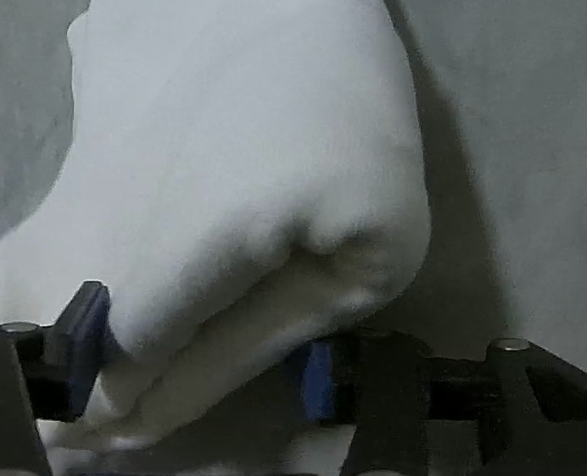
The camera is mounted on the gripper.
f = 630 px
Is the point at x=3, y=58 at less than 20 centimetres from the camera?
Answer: no
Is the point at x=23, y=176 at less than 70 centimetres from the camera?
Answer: yes
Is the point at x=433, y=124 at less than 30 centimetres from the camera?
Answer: yes
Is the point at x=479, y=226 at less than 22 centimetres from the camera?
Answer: yes
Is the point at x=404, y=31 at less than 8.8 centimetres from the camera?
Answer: no
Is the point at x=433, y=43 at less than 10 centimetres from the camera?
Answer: no
